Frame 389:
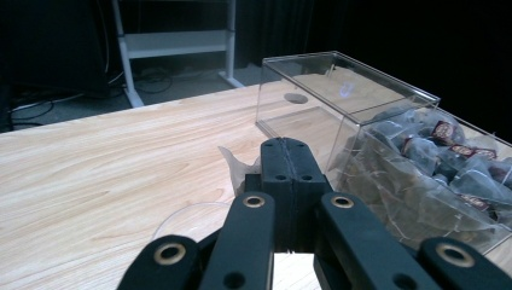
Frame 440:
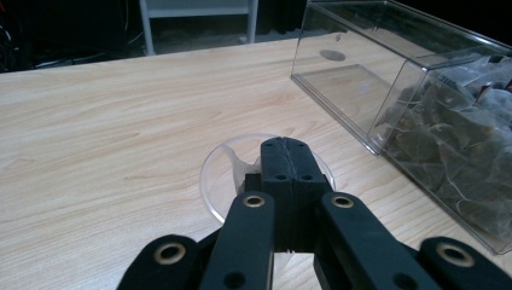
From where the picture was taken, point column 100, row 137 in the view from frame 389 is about 0.37 meters away.
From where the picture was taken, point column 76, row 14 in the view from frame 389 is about 1.23 meters away.
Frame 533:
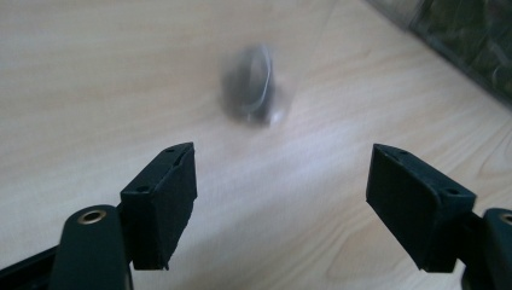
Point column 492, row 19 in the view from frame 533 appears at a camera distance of 0.21 meters.
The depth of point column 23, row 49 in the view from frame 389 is 1.34 meters.
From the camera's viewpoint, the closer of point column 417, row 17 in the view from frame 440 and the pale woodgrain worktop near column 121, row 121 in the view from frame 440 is the pale woodgrain worktop near column 121, row 121 in the view from frame 440.
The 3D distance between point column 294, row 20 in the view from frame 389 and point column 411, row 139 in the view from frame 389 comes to 2.29 meters.
